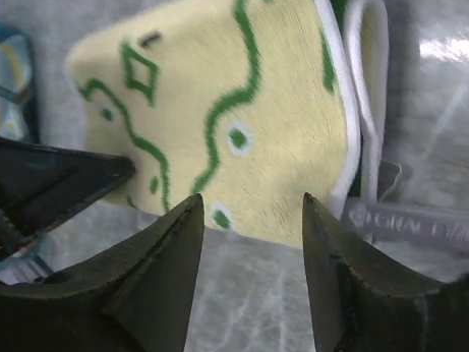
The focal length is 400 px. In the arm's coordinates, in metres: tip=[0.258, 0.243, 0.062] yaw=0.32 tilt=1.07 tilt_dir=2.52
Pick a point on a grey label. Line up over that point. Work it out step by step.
Grey label: pixel (435, 226)
Going straight down, the gripper lands at: (332, 191)
Offset right in the picture ≈ 0.051 m
Offset up in the picture ≈ -0.005 m
Picture right, in the arm's axes = (cos(yaw), sin(yaw)) = (cos(0.32), sin(0.32)) = (0.949, 0.315)
Picture up, in the arm's axes = (-sin(yaw), cos(yaw)) = (-0.315, 0.949)
Move = offset right × picture right + offset up × picture up = 0.051 × (0.949, 0.315) + (-0.005) × (-0.315, 0.949) = (0.050, 0.011) m
Goal = tip + move = (0.258, 0.243) + (0.050, 0.011) = (0.308, 0.254) m
Length of the move = √(0.050² + 0.011²) = 0.051 m
Lined up to begin with (within 0.02 m)? 0.051 ≥ 0.02, so no
